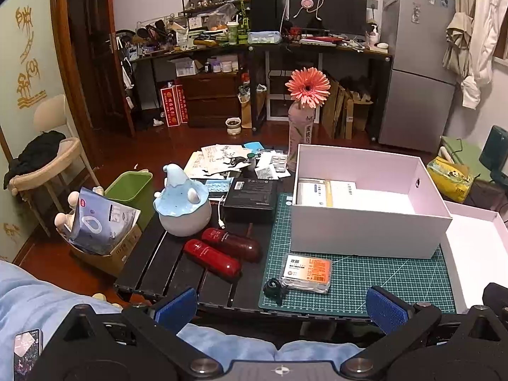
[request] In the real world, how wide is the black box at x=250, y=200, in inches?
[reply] Approximately 4.2in
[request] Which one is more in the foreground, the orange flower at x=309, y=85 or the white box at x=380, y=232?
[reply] The white box
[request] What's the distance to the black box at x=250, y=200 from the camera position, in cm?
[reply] Approximately 52.6cm
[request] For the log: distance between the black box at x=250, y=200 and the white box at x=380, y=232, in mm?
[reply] Approximately 258mm
